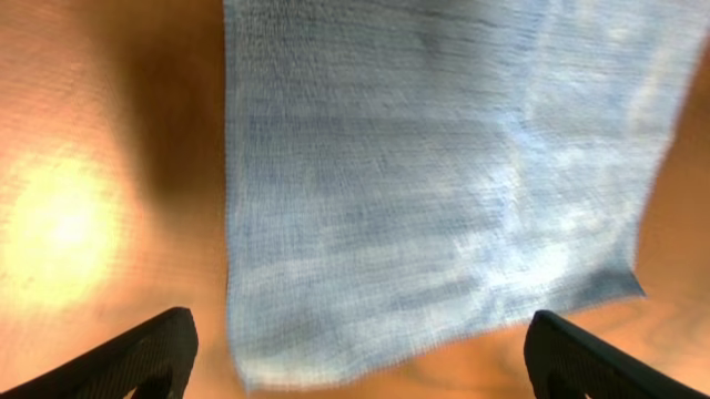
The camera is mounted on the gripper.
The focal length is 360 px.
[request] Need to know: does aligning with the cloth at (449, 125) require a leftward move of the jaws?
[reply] no
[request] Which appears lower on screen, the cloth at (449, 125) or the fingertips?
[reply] the fingertips
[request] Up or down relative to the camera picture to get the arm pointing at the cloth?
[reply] up
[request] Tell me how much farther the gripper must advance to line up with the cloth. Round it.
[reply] 11 cm
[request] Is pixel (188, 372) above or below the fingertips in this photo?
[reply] below
